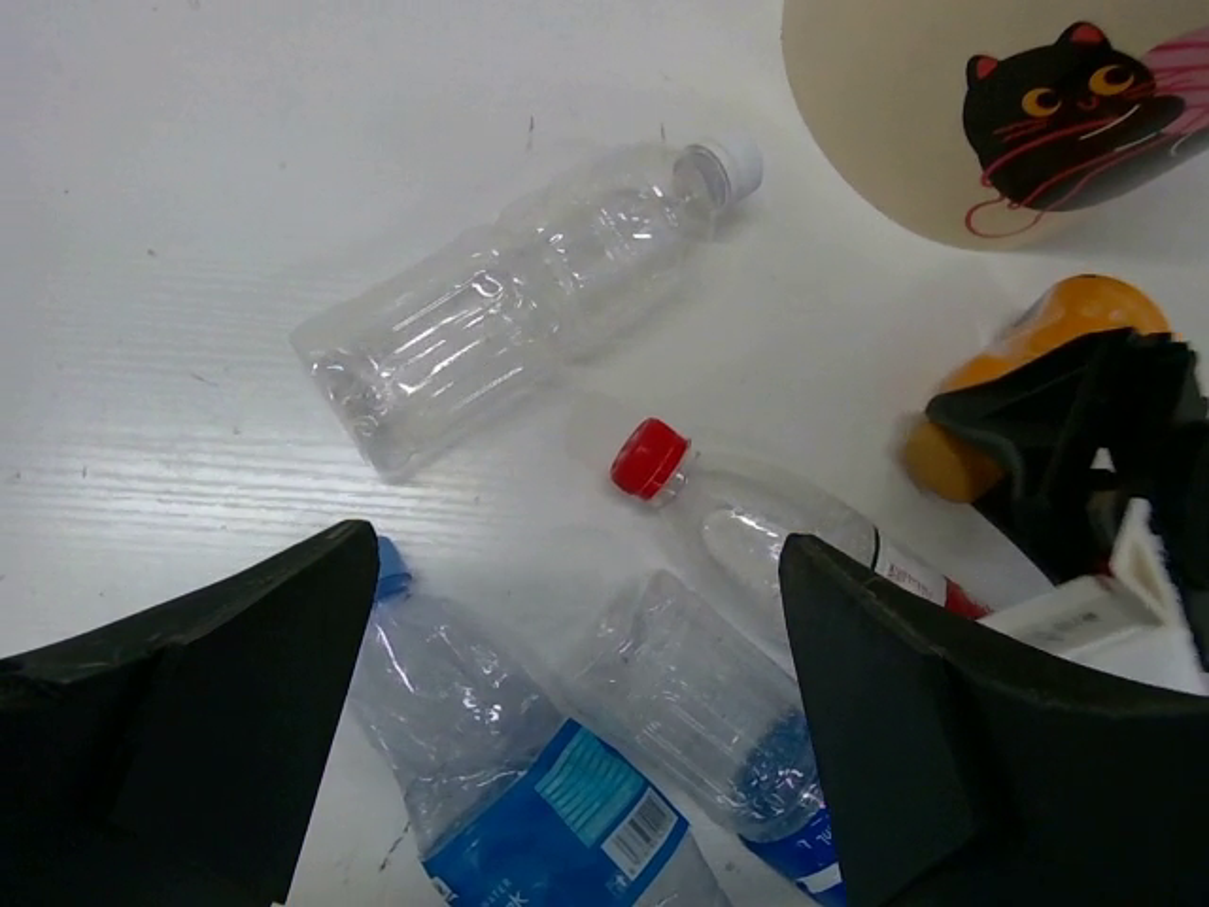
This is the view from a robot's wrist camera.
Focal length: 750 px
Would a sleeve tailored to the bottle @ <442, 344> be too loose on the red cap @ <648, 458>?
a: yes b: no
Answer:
a
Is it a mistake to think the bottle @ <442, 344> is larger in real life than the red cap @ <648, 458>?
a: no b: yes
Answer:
a
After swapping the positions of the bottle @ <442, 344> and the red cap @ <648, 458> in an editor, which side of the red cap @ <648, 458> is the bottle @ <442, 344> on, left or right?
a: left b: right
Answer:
b
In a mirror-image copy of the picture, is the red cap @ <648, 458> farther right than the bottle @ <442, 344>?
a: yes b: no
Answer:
b
